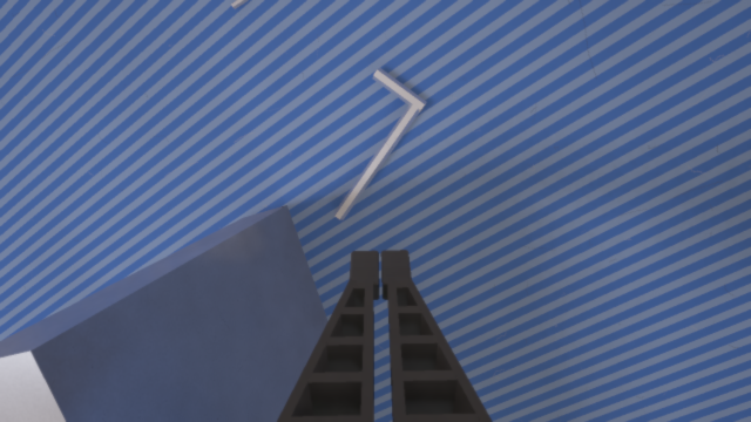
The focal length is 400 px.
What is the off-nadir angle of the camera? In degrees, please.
17°
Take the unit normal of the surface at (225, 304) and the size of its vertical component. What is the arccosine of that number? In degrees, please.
90°
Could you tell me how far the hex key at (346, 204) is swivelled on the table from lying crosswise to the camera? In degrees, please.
55°
